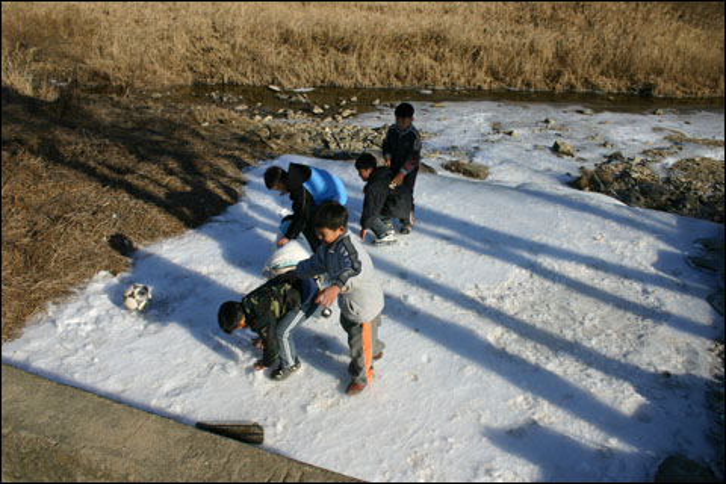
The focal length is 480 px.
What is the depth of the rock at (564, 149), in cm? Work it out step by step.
Edge pixels: (551, 146), (575, 152)
Real size ≈ 37.6 cm
Size in the image = √((575 - 551)² + (152 - 146)²) = 25 px
Distance = focal length · real size / size in the image = 480 · 37.6 / 25 = 721.9 cm
